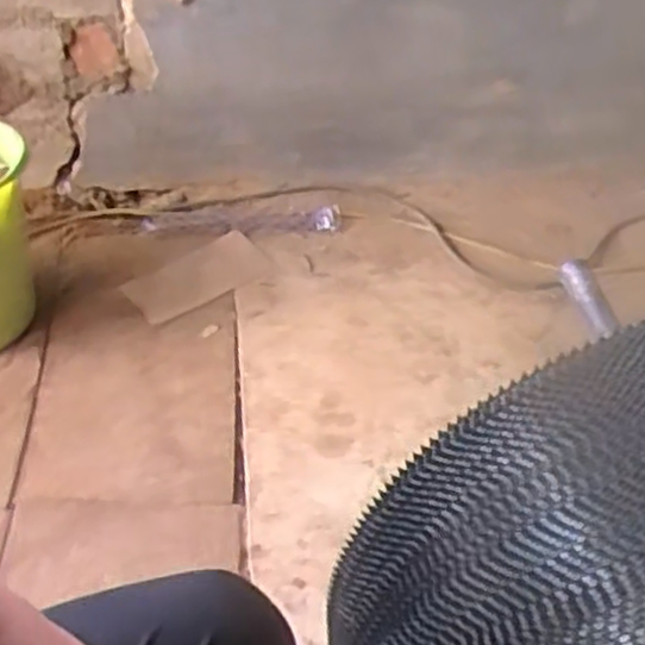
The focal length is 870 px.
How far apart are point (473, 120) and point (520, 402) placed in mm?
1096

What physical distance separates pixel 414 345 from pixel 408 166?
0.365 m

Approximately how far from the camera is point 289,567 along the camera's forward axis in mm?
1028

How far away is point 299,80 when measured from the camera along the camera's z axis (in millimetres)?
1359

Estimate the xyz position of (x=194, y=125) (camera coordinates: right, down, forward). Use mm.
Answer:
(-198, -306, 1336)

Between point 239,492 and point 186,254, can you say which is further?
point 186,254

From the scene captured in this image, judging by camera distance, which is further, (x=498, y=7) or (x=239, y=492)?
(x=498, y=7)

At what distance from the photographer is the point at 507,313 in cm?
133.5

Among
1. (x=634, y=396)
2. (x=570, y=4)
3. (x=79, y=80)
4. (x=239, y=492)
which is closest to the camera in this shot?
(x=634, y=396)

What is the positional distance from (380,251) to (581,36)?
0.496 metres

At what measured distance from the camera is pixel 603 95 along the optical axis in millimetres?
1505

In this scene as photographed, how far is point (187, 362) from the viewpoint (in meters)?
1.255

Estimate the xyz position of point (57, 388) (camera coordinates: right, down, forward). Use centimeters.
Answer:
(-36.2, 9.0, 118.0)

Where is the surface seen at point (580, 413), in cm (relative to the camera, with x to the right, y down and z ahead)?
(13.2, 4.7, 45.9)

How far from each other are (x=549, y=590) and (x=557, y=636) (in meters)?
0.021

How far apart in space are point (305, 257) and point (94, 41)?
45.6 cm

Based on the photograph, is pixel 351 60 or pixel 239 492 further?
pixel 351 60

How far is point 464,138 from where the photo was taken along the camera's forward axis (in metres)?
1.508

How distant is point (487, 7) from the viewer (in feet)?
4.540

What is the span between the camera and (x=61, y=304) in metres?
1.288

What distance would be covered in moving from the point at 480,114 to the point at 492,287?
32.1cm

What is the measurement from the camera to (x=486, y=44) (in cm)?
142.3

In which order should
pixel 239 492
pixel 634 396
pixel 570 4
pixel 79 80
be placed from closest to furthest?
pixel 634 396, pixel 239 492, pixel 79 80, pixel 570 4
